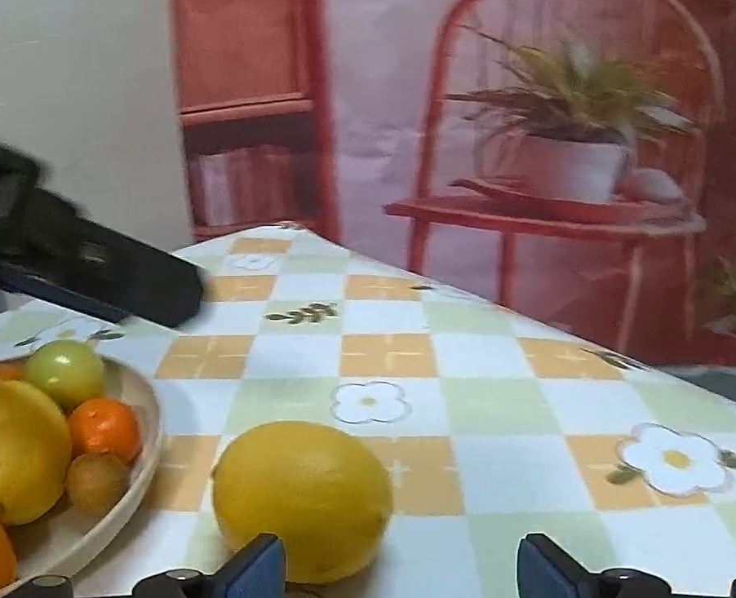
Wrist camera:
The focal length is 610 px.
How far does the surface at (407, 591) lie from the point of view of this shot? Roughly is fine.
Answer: The scene depth at the surface at (407, 591) is 19 centimeters.
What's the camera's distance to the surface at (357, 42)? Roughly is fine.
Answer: In this image, the depth of the surface at (357, 42) is roughly 72 centimeters.
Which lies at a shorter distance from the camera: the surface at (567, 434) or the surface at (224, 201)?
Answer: Of the surface at (224, 201) and the surface at (567, 434), the one nearer the lens is the surface at (567, 434).
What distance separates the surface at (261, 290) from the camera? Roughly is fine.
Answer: The camera sees the surface at (261, 290) at a depth of 45 centimeters.
